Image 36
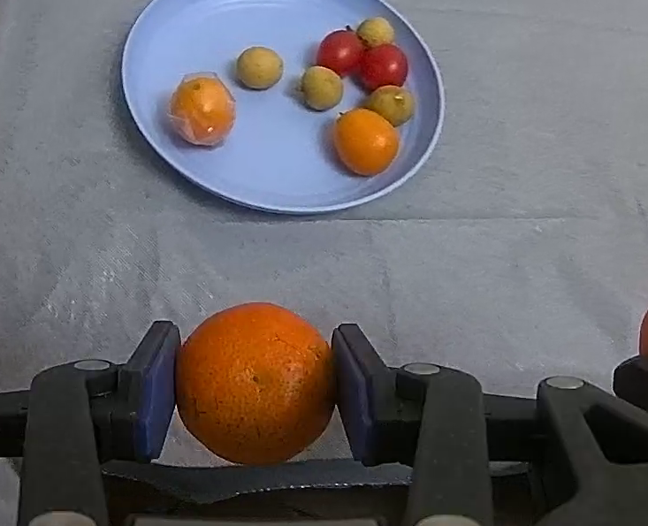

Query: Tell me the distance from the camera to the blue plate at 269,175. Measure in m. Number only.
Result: 0.366
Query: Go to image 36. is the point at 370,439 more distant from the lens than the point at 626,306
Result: no
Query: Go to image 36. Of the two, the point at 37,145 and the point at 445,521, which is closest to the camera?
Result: point at 445,521
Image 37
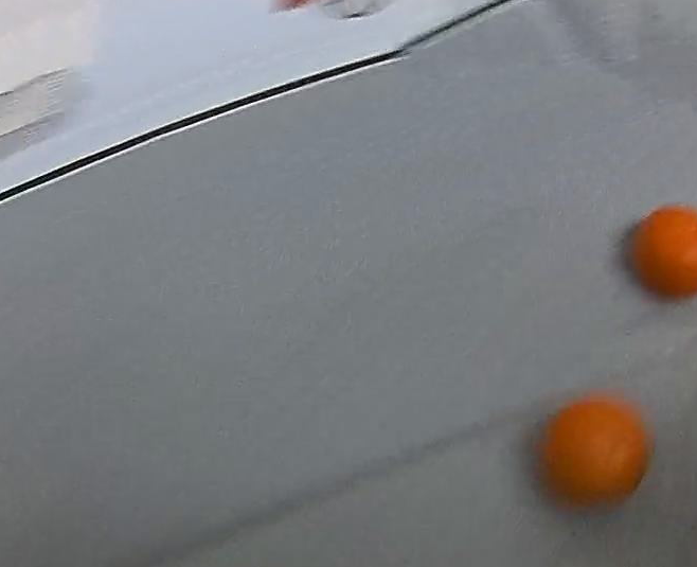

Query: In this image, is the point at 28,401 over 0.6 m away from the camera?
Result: no
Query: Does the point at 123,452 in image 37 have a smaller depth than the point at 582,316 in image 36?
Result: yes
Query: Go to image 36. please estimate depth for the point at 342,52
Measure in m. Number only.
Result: 0.389
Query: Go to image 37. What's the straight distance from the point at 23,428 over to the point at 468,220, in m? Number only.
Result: 0.196
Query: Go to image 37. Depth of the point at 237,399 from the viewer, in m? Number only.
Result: 0.285
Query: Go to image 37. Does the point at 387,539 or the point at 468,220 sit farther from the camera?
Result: point at 468,220
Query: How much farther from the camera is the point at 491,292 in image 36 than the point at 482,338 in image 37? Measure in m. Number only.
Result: 0.074
